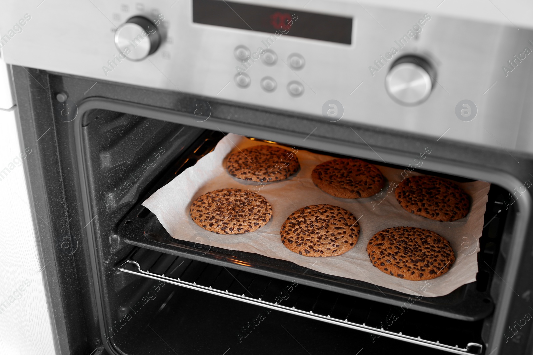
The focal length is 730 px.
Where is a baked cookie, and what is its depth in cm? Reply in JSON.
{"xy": [410, 253], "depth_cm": 88.6}
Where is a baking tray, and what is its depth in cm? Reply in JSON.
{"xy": [279, 269], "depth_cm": 84.9}
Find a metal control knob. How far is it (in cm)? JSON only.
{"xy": [410, 80], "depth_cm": 62.8}
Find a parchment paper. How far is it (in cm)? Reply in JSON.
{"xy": [310, 195], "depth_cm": 102.6}
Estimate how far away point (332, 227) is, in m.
0.933
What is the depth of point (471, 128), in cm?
64.0
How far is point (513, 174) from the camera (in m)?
0.664
